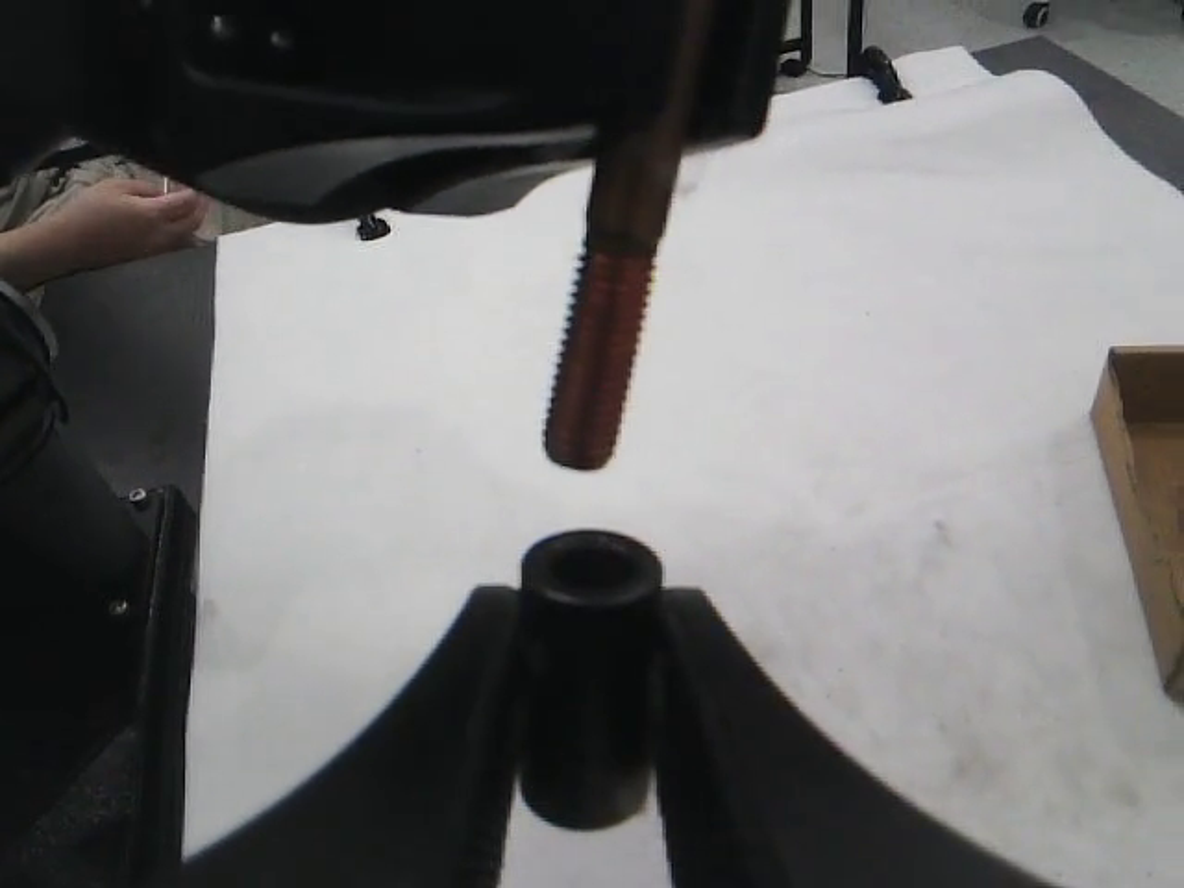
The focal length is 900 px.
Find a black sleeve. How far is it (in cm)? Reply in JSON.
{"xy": [591, 685], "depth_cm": 10.6}
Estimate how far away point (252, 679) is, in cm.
39.0
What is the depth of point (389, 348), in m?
0.550
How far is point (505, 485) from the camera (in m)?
0.453
